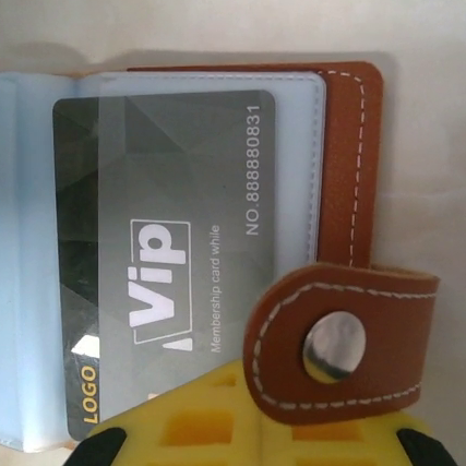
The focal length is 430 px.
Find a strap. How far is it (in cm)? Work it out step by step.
Position in the image: (393, 299)
Edge pixels: (335, 420), (343, 267)
Apparent span = sqrt((343 - 335)^2 + (420 - 267)^2) = 153 px
Real span ≈ 2.2 cm
Distance = focal length * real span / apparent span = 430 * 2.2 / 153 = 6.2 cm
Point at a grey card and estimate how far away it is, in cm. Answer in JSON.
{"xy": [169, 174], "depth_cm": 9.3}
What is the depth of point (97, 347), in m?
0.103
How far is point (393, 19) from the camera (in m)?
0.085
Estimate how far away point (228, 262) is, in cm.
9.1
